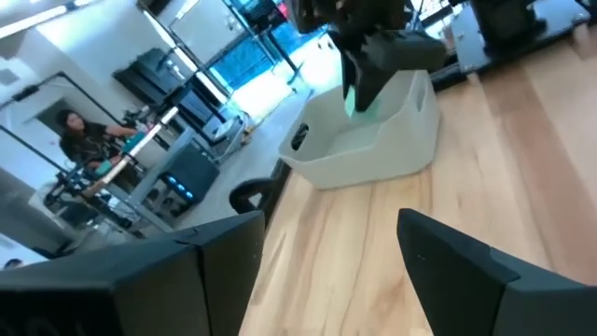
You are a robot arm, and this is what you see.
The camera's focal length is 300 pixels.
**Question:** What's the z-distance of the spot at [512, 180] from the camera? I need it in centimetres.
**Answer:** 26.0 centimetres from the camera.

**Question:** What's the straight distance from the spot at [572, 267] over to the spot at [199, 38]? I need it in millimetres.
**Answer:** About 4803 millimetres apart.

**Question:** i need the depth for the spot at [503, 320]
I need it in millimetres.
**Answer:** About 57 millimetres.

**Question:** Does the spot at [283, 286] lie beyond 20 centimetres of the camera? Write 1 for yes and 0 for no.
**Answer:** 1

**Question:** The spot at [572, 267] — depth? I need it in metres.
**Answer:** 0.193 metres or so.

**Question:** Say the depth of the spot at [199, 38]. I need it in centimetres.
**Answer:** Its depth is about 427.2 centimetres.

